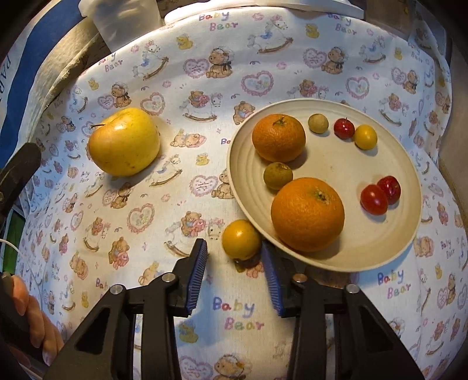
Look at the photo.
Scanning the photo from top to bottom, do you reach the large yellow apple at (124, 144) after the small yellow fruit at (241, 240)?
no
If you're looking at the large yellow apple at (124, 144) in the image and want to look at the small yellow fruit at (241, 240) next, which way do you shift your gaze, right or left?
right
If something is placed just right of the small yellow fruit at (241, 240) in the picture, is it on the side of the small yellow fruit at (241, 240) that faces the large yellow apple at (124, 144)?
no
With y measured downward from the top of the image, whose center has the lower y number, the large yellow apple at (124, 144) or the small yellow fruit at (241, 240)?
the large yellow apple
